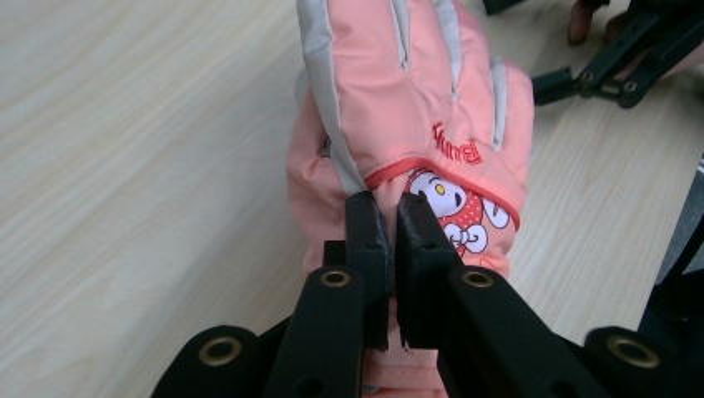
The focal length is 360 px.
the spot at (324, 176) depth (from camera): 11.9 centimetres
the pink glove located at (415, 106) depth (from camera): 10.9 centimetres
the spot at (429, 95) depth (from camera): 11.7 centimetres
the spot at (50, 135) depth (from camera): 19.6 centimetres
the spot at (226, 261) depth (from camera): 19.2 centimetres
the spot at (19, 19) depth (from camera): 21.3 centimetres
